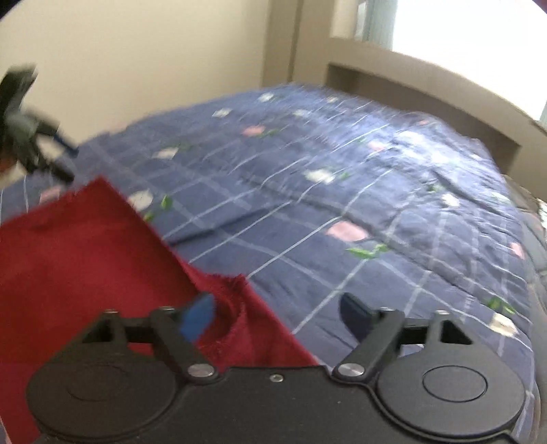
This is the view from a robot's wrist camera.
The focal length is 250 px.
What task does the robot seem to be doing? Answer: Handling or folding a red garment
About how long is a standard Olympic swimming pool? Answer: 50 metres
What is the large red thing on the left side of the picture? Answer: It is a red piece of cloth that looks like a garment.
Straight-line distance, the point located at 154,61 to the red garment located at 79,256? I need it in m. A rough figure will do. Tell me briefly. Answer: Looks like 1.35m.
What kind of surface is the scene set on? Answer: A bed with a patterned cover
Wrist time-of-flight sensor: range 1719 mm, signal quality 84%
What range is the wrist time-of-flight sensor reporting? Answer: 1719 mm
